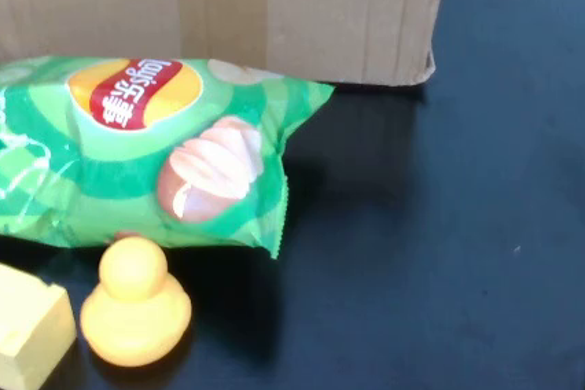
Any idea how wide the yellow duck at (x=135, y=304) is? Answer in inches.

About 1.7 inches.

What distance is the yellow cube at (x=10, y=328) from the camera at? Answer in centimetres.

About 34.1 centimetres.

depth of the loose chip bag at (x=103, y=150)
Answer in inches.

About 15.1 inches.

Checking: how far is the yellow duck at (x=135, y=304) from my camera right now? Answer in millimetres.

About 362 millimetres.

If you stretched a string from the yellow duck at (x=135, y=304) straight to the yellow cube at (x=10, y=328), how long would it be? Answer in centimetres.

About 5.1 centimetres.

